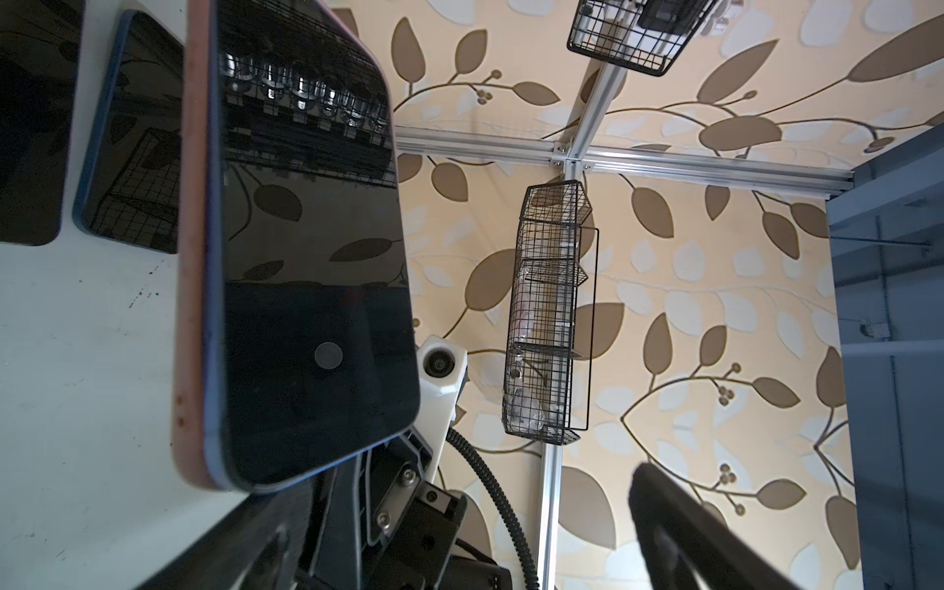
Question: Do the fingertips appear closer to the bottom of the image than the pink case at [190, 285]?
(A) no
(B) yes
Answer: B

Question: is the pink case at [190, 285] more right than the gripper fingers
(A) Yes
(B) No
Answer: B

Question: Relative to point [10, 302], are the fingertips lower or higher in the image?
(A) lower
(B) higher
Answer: A

